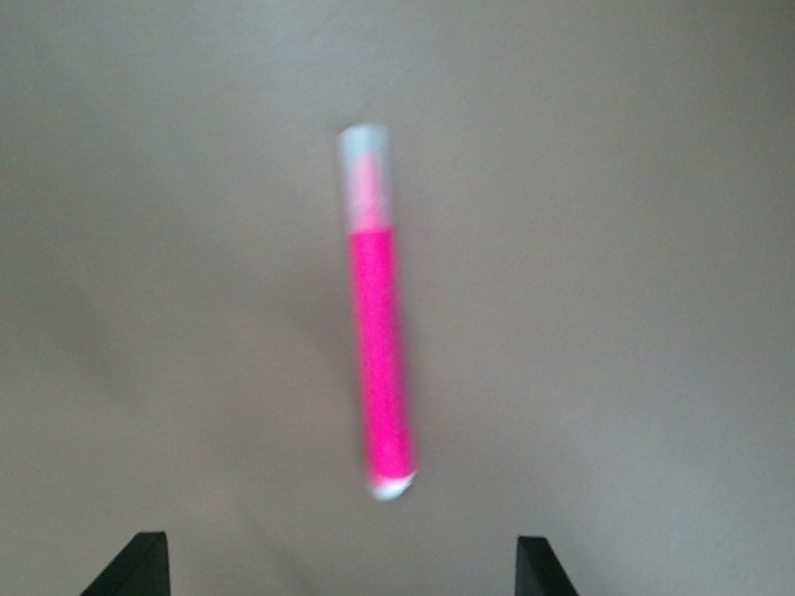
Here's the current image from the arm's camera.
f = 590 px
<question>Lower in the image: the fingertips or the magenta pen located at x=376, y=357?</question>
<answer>the fingertips</answer>
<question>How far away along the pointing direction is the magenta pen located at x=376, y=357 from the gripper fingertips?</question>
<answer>around 5.2 cm</answer>
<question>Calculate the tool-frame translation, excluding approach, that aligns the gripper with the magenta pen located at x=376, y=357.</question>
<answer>0.8 cm to the right / 4.6 cm up</answer>
